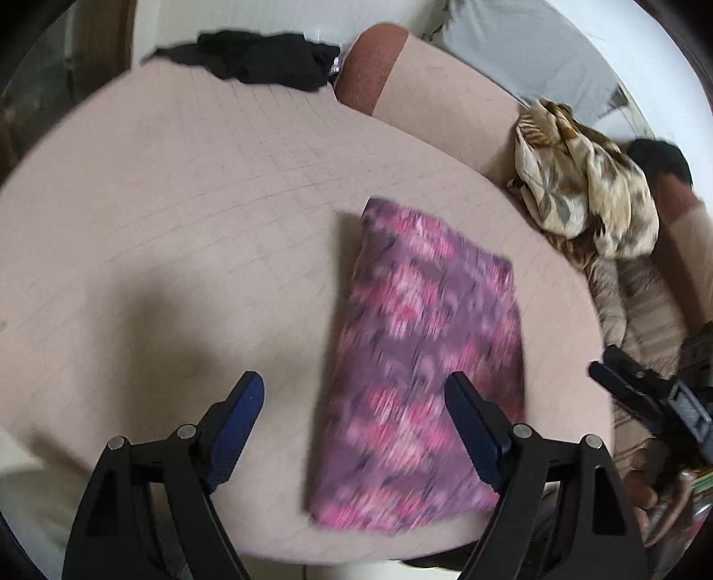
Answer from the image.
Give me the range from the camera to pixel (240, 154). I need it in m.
0.297 m.
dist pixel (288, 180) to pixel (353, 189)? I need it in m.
0.087 m.
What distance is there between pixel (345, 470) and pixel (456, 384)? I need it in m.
0.116 m.
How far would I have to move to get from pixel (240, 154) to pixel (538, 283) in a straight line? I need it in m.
0.539 m.
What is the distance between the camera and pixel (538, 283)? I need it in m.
0.436 m.
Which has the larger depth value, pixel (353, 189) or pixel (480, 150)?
Pixel (480, 150).
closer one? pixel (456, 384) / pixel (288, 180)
Pixel (456, 384).
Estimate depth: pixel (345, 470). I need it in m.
0.163 m.
